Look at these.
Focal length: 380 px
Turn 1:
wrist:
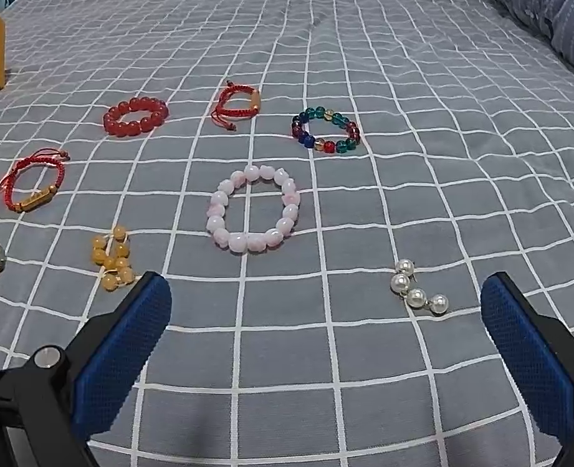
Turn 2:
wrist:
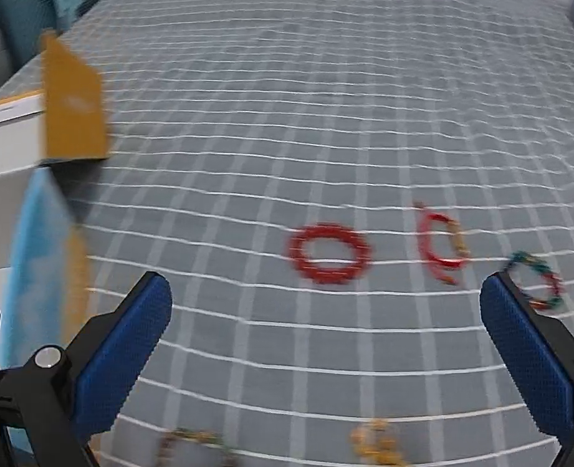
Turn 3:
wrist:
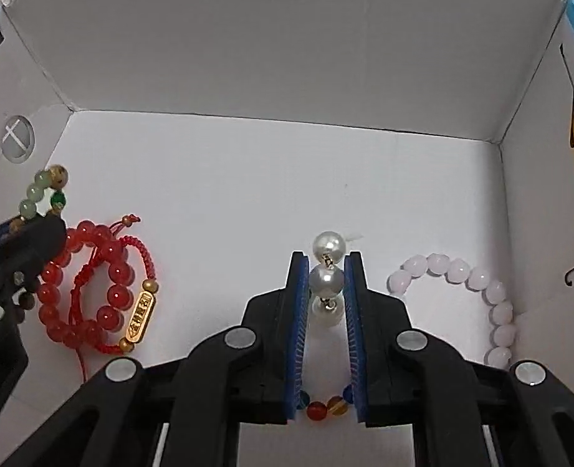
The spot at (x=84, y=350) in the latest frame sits 20 cm from the camera.
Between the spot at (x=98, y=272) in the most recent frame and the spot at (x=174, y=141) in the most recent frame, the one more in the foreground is the spot at (x=98, y=272) in the most recent frame.
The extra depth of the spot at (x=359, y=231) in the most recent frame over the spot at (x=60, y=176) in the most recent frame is 6 cm.
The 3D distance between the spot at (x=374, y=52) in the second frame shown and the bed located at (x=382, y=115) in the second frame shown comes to 24 cm.
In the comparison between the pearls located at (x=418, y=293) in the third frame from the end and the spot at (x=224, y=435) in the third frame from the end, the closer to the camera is the spot at (x=224, y=435) in the third frame from the end.
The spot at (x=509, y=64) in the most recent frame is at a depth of 16 cm.
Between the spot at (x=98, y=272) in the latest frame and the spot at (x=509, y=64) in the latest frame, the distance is 26 cm.
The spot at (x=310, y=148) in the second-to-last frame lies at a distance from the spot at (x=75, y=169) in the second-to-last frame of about 33 cm.
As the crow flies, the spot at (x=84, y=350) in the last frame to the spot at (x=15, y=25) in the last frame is 22 cm.
